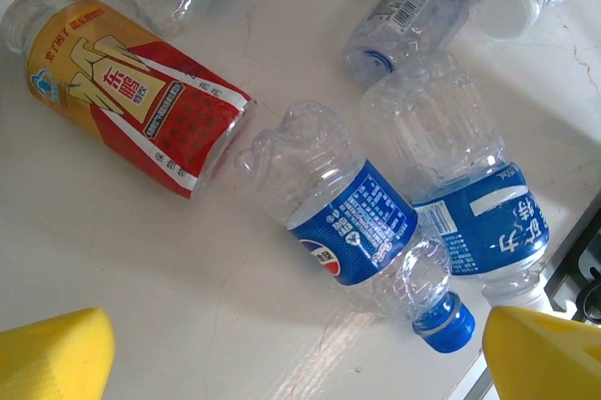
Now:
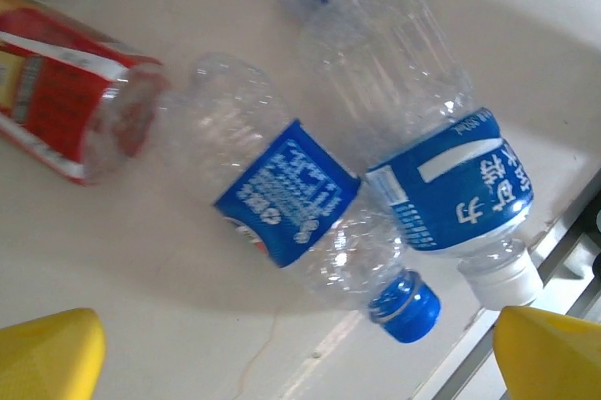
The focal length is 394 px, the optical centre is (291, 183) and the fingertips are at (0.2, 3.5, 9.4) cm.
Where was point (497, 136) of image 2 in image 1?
[525, 184]
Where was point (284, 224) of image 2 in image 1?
[365, 245]
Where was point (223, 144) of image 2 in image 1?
[315, 174]
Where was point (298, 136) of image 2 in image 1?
[372, 172]
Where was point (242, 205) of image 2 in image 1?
[329, 228]
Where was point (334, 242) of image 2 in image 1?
[402, 262]
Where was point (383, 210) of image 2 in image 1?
[437, 238]
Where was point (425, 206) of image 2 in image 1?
[473, 236]
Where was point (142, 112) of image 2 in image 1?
[233, 140]
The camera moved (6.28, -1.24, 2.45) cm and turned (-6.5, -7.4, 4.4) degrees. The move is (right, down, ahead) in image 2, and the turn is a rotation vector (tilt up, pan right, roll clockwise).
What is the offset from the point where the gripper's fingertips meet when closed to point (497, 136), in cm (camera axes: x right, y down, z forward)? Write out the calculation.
Match in image 1: (525, 184)
Lens distortion: small
Without the rotation = (525, 184) rotated by (6.5, 7.4, -4.4) degrees = (600, 115)
Shift in x = 600 - 497 = 103 px
Pixels from centre = 600 - 291 = 309 px
Depth = (focal length * move right - pixels from centre * move ahead) / shift = (394 * 6.28 - 309 * 2.45) / 103 = (2474.32 - 757.05) / 103 = 1717.27 / 103 = 16.7 cm
Right of the camera = (x - centre x) * depth / focal length = (497 - 291) * 16.7 / 394 = 8.7 cm
Down from the camera = (y - centre y) * depth / focal length = (136 - 183) * 16.7 / 394 = -2.0 cm
Offset = (right, down, depth) - fingertips = (8.7, -2.0, 16.7) - (0.2, 3.5, 9.4) = (8.5, -5.5, 7.3) cm
Between the fingers? no
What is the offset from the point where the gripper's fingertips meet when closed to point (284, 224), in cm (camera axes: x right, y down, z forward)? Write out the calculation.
Match in image 1: (365, 245)
Lens distortion: small
Without the rotation = (365, 245) rotated by (6.5, 7.4, -4.4) degrees = (421, 193)
Shift in x = 421 - 284 = 137 px
Pixels from centre = 421 - 291 = 130 px
Depth = (focal length * move right - pixels from centre * move ahead) / shift = (394 * 6.28 - 130 * 2.45) / 137 = (2474.32 - 318.5) / 137 = 2155.82 / 137 = 15.7 cm
Right of the camera = (x - centre x) * depth / focal length = (284 - 291) * 15.7 / 394 = -0.3 cm
Down from the camera = (y - centre y) * depth / focal length = (224 - 183) * 15.7 / 394 = 1.6 cm
Offset = (right, down, depth) - fingertips = (-0.3, 1.6, 15.7) - (0.2, 3.5, 9.4) = (-0.5, -1.9, 6.3) cm
Between the fingers? no
